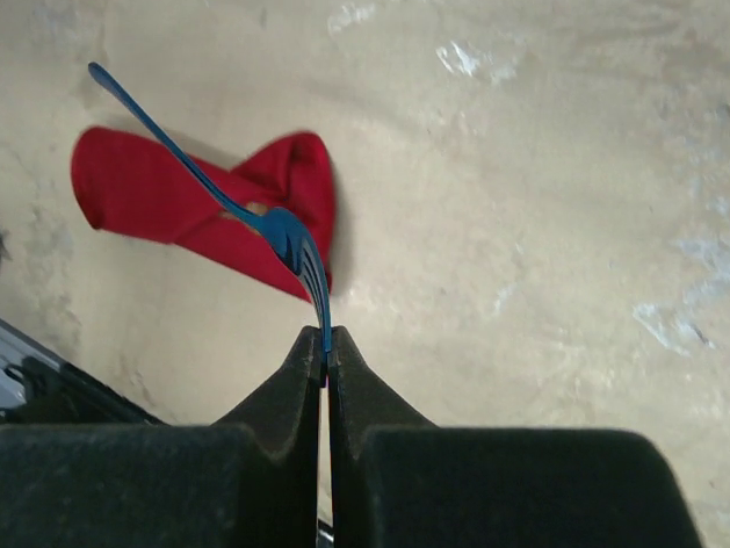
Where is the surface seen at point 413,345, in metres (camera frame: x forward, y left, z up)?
(0.332, -0.031, -0.047)

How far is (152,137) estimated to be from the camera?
0.404m

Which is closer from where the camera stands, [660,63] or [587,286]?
[660,63]

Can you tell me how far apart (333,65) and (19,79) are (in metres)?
0.369

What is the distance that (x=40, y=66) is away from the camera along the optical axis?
17.96 inches

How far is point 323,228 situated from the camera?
324mm

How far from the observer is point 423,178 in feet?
0.994

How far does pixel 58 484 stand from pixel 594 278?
27.8 centimetres

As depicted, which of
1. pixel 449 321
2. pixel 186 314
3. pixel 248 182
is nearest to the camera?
pixel 449 321

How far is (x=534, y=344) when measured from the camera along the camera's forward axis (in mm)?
294

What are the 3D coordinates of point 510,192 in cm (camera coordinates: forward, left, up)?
(28.2, -7.8, 4.4)

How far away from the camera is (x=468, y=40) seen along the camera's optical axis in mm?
274

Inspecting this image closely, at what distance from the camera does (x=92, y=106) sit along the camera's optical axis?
0.433 metres

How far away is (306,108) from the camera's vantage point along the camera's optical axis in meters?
0.330

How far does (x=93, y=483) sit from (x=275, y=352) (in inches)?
14.50

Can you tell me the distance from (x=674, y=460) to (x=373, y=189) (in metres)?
0.224

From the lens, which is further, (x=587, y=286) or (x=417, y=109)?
(x=417, y=109)

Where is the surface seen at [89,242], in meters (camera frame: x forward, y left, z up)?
(0.481, 0.273, 0.032)

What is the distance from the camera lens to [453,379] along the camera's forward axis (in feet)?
1.061

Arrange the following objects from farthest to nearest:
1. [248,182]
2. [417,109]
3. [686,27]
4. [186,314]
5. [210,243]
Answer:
[186,314] → [210,243] → [248,182] → [417,109] → [686,27]

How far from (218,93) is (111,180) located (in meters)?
0.122

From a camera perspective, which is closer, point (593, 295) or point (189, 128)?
point (593, 295)

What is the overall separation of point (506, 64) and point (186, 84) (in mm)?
237
